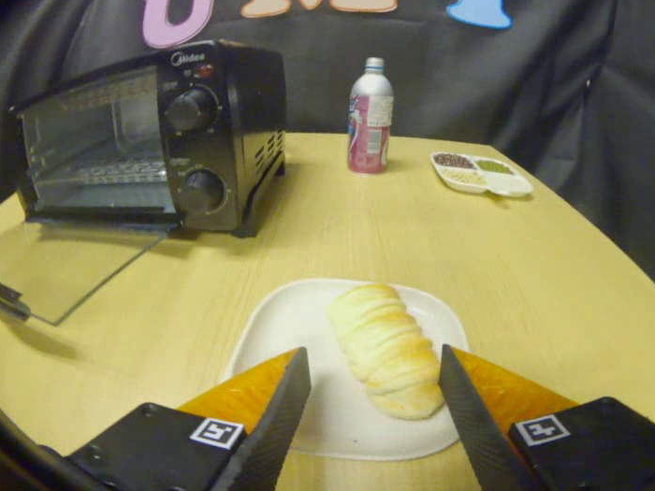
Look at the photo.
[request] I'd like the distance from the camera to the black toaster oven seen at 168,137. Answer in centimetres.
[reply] Looks like 23cm.
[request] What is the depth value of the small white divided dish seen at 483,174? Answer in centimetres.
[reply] It's roughly 43cm from the lens.
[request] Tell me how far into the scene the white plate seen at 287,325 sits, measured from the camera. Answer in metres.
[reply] About 0.21m from the camera.
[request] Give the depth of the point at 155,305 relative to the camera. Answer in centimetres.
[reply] About 23cm from the camera.
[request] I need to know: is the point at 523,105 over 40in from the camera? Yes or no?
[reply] no
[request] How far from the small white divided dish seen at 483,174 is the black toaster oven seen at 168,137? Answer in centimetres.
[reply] Best guess: 44cm.
